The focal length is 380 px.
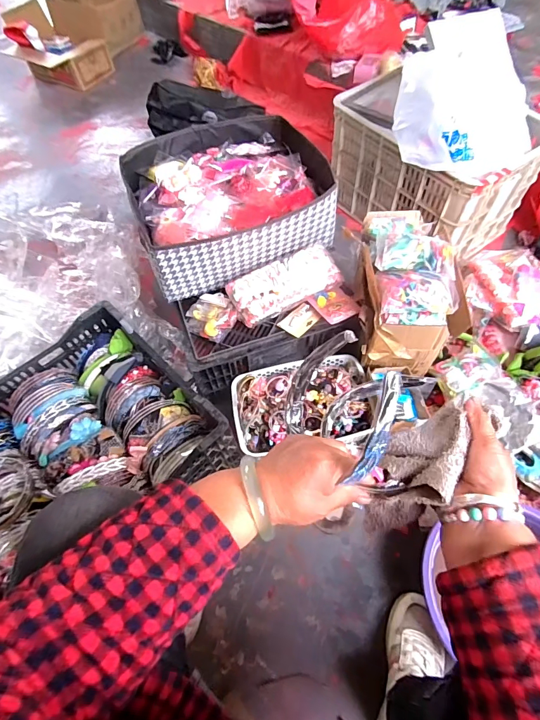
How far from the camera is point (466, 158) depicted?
0.876 meters

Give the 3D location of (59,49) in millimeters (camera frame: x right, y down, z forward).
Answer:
(-999, -1471, 1795)

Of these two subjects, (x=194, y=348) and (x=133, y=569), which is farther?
(x=194, y=348)

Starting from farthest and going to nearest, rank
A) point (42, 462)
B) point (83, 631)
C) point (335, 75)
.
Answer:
1. point (335, 75)
2. point (42, 462)
3. point (83, 631)

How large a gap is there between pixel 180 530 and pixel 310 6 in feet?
5.656

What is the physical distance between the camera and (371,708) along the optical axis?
0.637 metres

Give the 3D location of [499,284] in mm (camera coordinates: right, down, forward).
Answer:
(587, -193, 967)

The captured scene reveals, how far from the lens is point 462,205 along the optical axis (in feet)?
2.980

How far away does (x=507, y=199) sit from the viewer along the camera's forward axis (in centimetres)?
103.9

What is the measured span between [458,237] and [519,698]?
39.29 inches

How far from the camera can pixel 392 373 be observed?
0.300 m

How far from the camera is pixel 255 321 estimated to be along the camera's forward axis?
2.575 ft

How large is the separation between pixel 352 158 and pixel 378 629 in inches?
45.72

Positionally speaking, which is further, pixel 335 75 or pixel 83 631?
pixel 335 75

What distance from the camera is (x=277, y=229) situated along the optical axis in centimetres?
74.3

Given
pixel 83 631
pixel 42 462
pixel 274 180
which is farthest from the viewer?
pixel 274 180

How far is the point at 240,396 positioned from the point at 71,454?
1.116 ft

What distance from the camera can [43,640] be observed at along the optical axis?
0.251 meters

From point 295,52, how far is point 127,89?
0.843m

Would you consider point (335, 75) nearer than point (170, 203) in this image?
No

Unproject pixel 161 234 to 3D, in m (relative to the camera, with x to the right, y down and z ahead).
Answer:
(-0.213, -0.248, 0.745)

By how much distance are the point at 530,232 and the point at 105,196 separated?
1448mm

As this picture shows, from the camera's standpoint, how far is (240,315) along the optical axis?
0.796 metres
